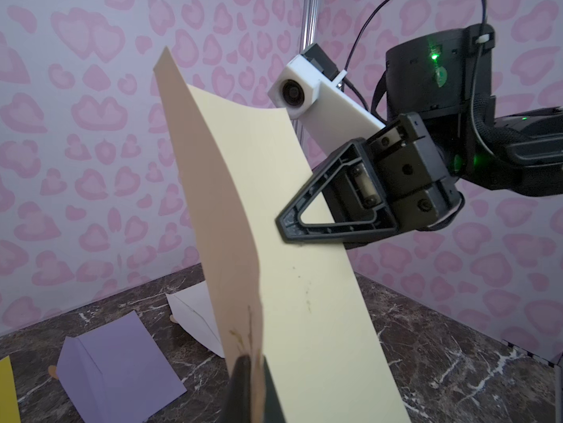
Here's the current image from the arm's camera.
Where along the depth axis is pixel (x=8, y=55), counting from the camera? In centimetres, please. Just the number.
37.8
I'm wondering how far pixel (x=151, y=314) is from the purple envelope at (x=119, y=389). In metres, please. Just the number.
0.162
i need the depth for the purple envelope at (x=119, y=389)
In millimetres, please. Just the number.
371
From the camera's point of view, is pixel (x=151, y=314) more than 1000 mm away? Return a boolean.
false
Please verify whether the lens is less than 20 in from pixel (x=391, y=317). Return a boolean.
false
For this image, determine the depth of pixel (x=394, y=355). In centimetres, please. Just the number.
52.2
